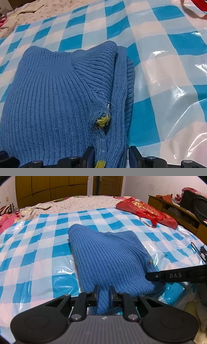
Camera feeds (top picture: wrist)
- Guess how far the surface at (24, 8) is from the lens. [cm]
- About 75.6 centimetres
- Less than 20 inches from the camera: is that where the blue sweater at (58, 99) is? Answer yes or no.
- Yes
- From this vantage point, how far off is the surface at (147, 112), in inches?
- About 7.3 inches
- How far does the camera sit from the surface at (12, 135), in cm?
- About 18.2 centimetres
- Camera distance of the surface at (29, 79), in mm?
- About 244 millimetres
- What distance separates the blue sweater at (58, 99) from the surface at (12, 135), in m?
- About 0.077 metres
